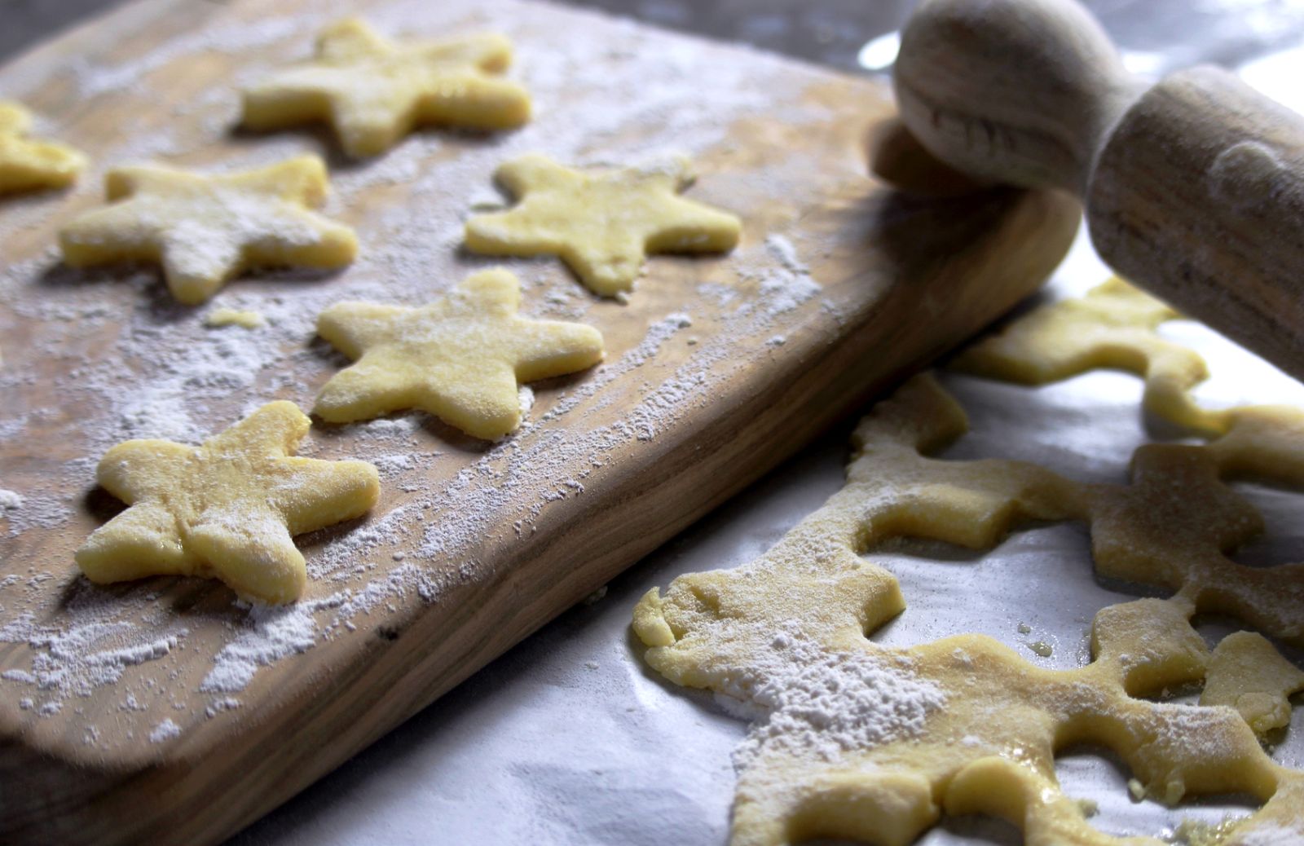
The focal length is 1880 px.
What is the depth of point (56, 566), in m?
0.399
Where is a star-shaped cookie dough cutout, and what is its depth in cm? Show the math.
Pixel: (223, 506)
Endpoints: (77, 550), (377, 478)
Span in pixels = sqrt((377 - 77)^2 + (550 - 478)^2) = 309 px
Physical span ≈ 6.6 cm
Distance = focal length * physical span / span in pixels = 1880 * 6.6 / 309 = 40.2 cm
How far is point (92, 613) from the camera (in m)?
0.390
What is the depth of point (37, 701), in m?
0.372
